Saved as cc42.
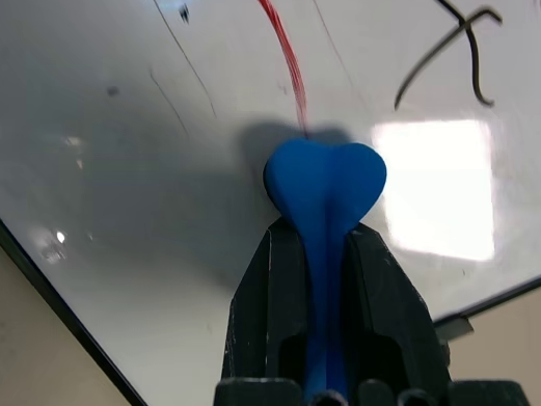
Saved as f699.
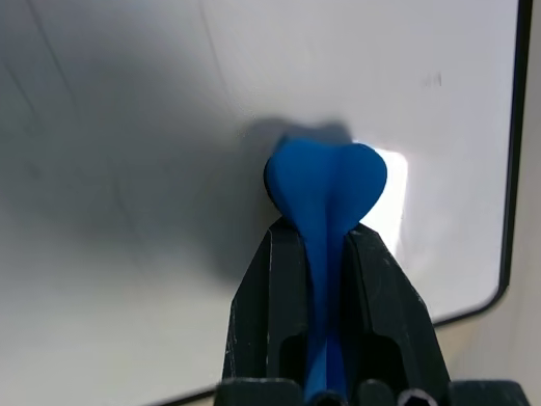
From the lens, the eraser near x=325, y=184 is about 11.3 cm away.
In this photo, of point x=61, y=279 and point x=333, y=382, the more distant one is point x=61, y=279.
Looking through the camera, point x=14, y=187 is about 12.0 cm away.
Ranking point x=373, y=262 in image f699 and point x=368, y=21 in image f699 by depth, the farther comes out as point x=368, y=21 in image f699.
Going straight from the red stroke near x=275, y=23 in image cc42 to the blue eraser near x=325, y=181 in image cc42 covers 4.8 cm.
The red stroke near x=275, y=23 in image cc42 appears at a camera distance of 11.8 cm.
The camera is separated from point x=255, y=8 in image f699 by 11.4 cm.
